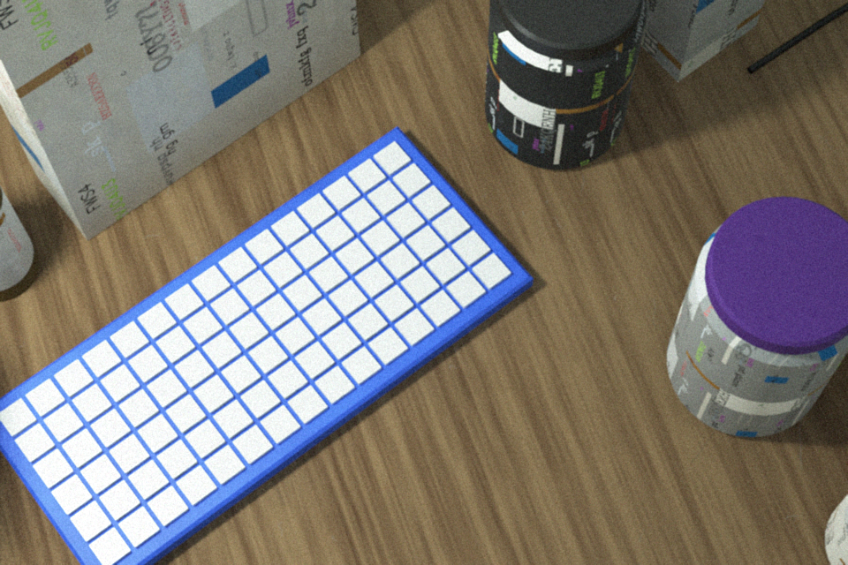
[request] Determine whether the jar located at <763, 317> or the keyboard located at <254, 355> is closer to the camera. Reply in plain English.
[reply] The jar is closest.
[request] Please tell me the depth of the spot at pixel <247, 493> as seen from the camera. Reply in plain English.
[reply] 879 mm, roughly.
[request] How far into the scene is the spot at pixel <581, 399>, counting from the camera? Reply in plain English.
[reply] 903 mm.
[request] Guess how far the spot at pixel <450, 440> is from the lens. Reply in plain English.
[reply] About 893 mm from the camera.
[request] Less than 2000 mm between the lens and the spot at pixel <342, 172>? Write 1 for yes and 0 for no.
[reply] 1
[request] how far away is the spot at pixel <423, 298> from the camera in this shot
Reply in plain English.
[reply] Roughly 912 mm.
